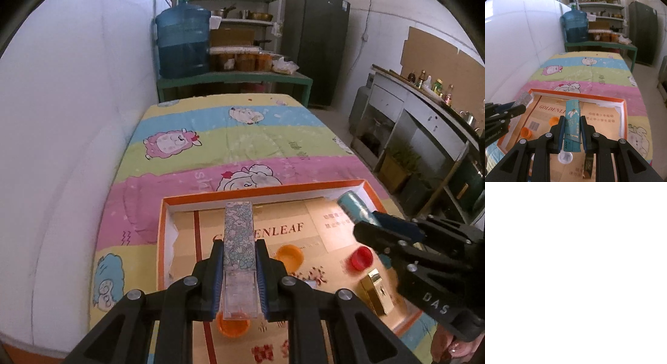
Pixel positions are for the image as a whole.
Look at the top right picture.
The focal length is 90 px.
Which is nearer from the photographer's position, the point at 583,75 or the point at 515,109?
the point at 515,109

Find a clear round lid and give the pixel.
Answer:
[564, 157]

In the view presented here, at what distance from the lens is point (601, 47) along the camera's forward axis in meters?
1.415

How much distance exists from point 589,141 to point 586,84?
9.84 inches

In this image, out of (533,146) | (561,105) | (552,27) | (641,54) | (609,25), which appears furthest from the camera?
(641,54)

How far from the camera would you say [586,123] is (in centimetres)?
10.0

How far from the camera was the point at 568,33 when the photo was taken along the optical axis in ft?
2.697

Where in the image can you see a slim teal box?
(572, 124)

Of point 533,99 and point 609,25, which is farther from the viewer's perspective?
point 609,25

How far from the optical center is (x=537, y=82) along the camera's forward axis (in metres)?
0.357

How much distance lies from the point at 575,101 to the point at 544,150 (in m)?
0.095

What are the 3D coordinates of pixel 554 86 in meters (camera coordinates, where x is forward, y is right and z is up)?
(0.324, -0.084, 0.019)

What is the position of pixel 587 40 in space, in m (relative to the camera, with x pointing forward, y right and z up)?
(0.835, 0.125, 0.558)

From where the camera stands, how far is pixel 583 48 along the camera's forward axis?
151.2 centimetres

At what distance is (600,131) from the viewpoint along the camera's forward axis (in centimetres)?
17.8

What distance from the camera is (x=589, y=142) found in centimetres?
6.8

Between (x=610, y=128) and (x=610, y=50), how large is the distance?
147.0 centimetres

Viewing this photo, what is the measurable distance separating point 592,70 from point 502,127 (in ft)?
1.231

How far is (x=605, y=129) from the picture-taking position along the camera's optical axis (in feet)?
0.595
